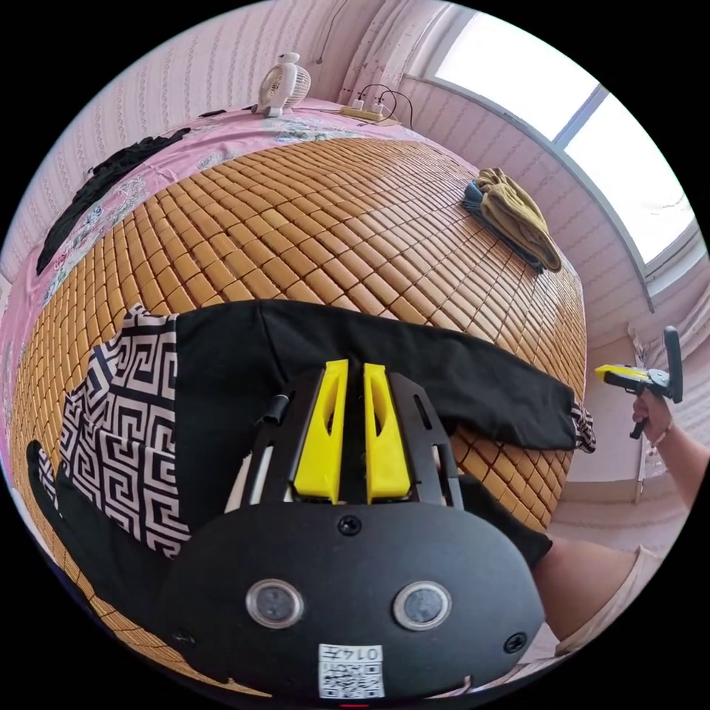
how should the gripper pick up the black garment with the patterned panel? Pinch a fold of the fabric gently and lift slowly so it doesn't drag or bunch up.
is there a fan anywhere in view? Yes, a white one at the back.
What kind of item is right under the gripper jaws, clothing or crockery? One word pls Clothing
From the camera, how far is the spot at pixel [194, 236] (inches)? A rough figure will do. ~7 inches
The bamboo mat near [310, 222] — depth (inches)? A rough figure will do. ~9 inches
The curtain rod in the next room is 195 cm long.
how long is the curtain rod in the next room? The curtain rod in the next room is 195 cm long.
